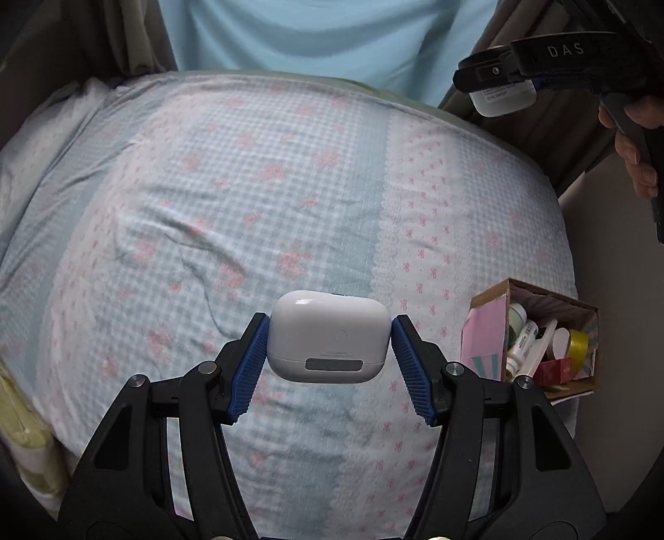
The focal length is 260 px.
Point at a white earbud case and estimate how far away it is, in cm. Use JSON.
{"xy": [328, 336], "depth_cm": 10.5}
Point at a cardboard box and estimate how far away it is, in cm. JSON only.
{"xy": [489, 299], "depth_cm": 33.0}
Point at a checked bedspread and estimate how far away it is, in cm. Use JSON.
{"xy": [207, 207], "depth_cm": 39.1}
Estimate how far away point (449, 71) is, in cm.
61.9
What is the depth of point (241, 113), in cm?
50.7
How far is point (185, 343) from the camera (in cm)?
29.7
